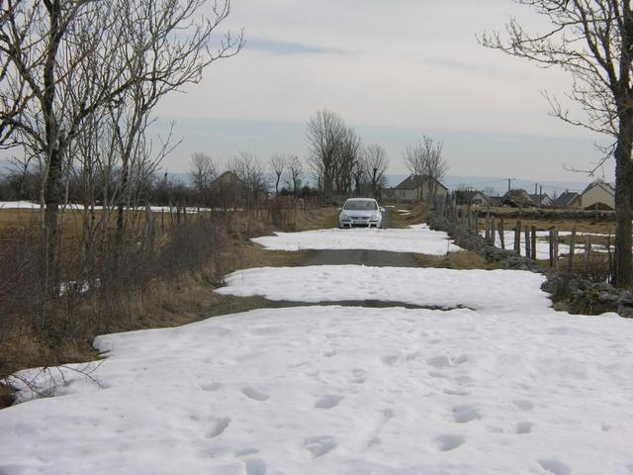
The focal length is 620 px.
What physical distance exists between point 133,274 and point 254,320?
1779mm

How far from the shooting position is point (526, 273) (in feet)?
44.5

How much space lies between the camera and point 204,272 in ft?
39.3

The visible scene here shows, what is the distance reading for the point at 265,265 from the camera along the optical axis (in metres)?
15.5

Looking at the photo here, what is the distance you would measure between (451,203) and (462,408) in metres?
28.1

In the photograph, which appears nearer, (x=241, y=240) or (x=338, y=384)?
(x=338, y=384)

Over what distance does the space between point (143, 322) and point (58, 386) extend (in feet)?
9.65

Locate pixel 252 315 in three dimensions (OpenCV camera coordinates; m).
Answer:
(-0.92, 1.11, 8.91)

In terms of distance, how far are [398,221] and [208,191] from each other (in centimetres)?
2159

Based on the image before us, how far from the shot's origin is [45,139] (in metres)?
7.27

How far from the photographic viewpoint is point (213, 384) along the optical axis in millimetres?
5301

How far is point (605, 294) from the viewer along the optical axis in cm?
945

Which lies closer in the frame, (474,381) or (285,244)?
(474,381)

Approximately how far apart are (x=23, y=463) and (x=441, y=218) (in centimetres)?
3282

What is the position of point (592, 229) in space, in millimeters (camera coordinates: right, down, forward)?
(17180, -522, 38594)

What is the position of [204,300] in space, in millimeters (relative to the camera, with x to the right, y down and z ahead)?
(-1851, 1036, 10242)

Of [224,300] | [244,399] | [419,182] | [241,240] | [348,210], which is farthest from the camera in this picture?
[419,182]

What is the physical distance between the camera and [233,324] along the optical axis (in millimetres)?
8133

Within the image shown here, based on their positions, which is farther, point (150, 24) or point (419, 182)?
point (419, 182)

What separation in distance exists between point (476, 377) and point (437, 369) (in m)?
0.41

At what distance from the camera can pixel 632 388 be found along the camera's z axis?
518cm

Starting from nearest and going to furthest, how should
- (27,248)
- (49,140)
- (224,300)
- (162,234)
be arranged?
(27,248)
(49,140)
(224,300)
(162,234)

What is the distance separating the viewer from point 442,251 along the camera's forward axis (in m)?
19.7
